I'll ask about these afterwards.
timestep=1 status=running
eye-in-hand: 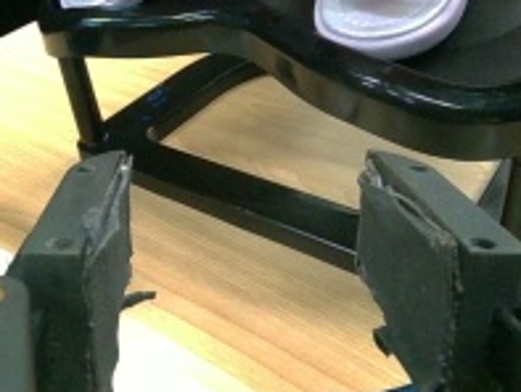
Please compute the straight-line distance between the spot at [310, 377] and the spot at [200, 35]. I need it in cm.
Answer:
14.9
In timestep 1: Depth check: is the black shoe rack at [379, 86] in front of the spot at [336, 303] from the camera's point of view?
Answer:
Yes.
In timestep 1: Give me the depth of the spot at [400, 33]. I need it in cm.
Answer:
19.8
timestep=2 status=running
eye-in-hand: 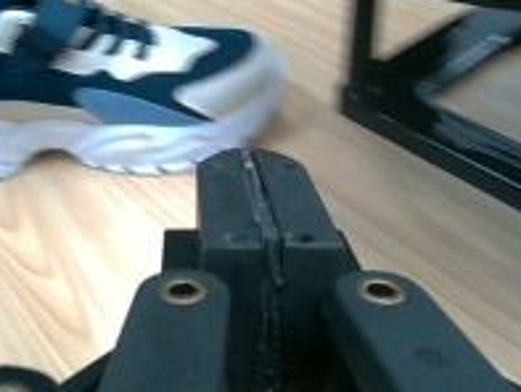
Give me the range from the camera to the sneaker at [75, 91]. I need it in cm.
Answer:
27.0
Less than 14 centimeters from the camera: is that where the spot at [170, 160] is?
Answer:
No.
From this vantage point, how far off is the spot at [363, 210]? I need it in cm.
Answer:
27.5
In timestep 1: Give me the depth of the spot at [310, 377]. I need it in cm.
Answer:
23.2
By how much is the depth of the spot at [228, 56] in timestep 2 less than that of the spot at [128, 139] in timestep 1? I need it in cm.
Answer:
6.2
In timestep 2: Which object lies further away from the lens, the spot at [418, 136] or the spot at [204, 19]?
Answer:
spot at [204, 19]
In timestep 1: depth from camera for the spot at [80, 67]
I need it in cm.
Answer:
32.4
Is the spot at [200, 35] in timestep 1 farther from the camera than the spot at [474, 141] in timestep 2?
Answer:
No.
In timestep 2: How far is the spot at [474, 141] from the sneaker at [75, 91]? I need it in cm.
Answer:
19.5
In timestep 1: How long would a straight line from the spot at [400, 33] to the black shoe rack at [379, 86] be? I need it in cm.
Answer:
2.2
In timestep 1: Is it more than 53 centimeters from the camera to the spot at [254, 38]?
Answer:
No.
